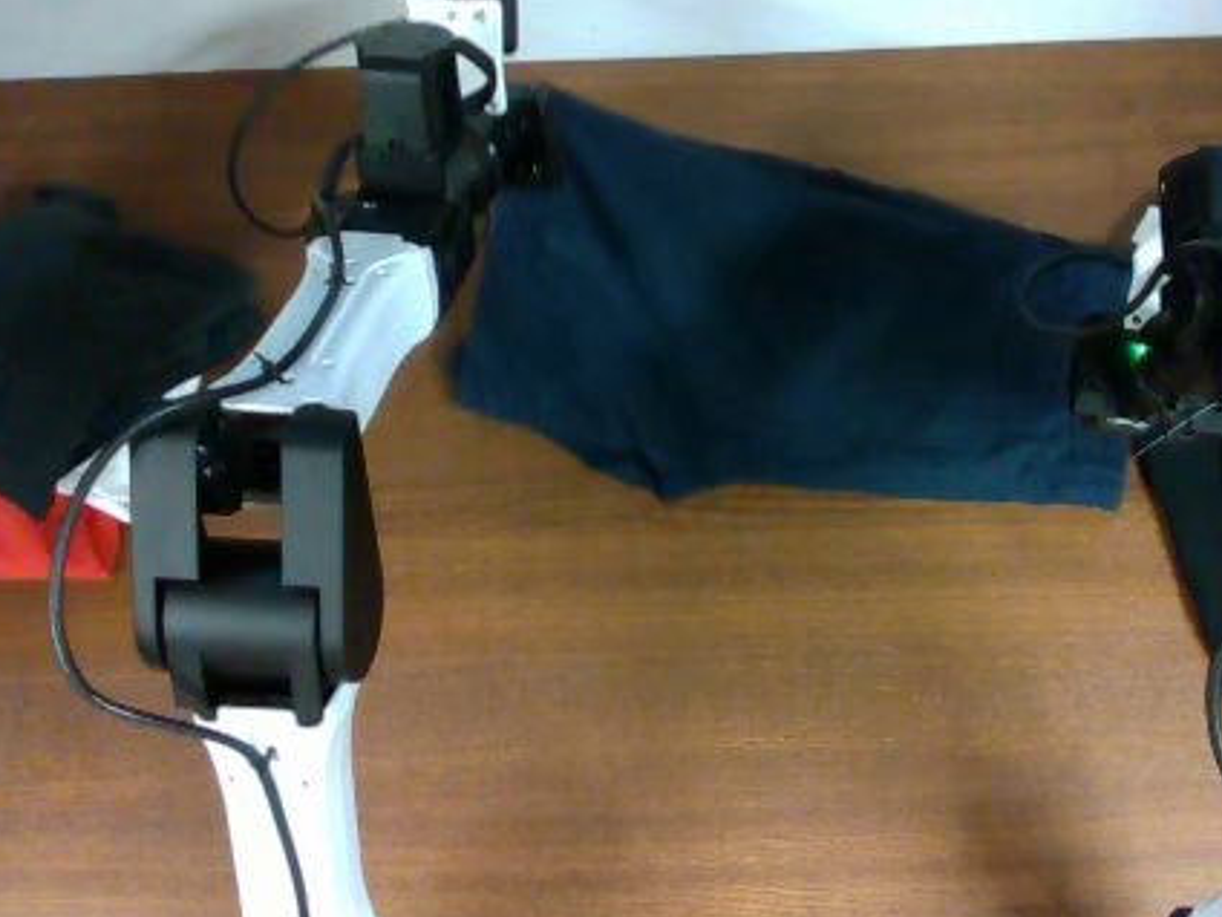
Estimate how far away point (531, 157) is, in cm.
87.6
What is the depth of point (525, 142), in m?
0.871
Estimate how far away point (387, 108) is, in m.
0.742
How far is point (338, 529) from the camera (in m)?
0.553
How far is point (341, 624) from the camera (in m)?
0.560
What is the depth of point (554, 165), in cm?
87.5
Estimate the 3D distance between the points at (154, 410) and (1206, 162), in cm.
54.1
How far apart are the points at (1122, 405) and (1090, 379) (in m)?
0.025
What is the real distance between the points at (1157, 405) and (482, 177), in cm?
43.7
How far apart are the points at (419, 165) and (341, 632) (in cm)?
31.5
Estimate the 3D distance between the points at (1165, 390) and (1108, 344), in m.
0.061
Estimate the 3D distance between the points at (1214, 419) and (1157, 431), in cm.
3.5
